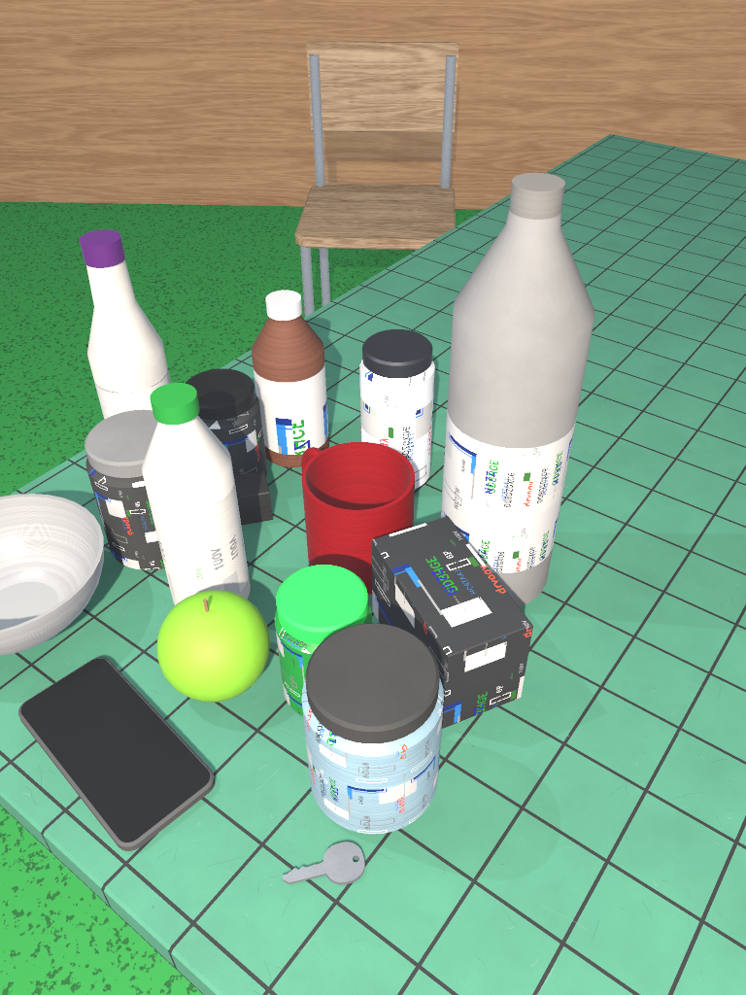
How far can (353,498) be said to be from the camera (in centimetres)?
69.6

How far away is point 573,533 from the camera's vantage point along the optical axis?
0.704 m

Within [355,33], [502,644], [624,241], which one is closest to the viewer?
[502,644]

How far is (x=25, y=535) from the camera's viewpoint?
0.670 metres

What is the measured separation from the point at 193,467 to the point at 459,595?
19.5cm

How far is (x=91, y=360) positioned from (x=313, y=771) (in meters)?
0.370

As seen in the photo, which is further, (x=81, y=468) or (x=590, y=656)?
(x=81, y=468)

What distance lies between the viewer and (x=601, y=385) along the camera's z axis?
880mm

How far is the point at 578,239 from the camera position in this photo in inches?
45.90

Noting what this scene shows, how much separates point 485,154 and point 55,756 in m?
3.372

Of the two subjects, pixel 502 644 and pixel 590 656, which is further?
pixel 590 656

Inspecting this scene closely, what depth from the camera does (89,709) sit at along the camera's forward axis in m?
0.563

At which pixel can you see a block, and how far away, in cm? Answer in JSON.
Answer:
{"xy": [253, 497], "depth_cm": 69.9}

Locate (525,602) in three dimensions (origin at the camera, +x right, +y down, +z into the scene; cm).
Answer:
(11.8, 8.2, 64.3)

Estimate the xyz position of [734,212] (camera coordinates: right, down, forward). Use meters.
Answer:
(0.538, -0.424, 1.236)

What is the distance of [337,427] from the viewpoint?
2.710 ft

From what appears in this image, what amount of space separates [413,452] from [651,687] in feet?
0.883

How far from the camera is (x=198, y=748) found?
1.801 ft
